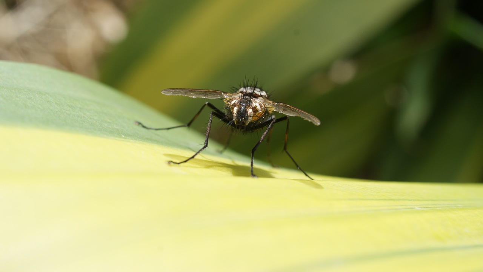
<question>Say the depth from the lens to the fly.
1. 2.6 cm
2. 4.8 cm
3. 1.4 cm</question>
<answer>2. 4.8 cm</answer>
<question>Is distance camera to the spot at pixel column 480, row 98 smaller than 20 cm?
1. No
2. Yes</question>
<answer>2. Yes</answer>
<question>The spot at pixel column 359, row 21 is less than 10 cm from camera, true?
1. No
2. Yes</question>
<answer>2. Yes</answer>
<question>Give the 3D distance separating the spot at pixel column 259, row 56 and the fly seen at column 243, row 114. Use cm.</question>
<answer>1.5 cm</answer>
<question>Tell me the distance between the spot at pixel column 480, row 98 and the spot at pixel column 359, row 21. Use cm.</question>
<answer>1.8 cm</answer>
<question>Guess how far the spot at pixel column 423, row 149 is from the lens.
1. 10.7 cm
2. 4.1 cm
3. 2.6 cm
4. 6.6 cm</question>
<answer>4. 6.6 cm</answer>
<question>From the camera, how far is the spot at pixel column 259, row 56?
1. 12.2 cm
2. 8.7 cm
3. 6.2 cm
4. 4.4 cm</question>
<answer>3. 6.2 cm</answer>
